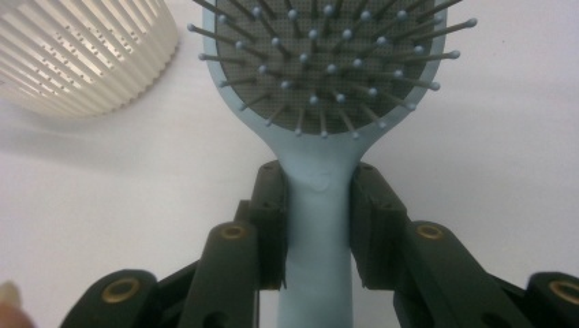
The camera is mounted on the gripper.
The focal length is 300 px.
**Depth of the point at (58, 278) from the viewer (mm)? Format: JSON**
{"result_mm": 174}

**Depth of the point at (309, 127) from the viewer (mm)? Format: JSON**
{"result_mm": 79}

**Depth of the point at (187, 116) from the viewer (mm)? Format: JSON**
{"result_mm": 203}

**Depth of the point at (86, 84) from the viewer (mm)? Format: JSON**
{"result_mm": 183}

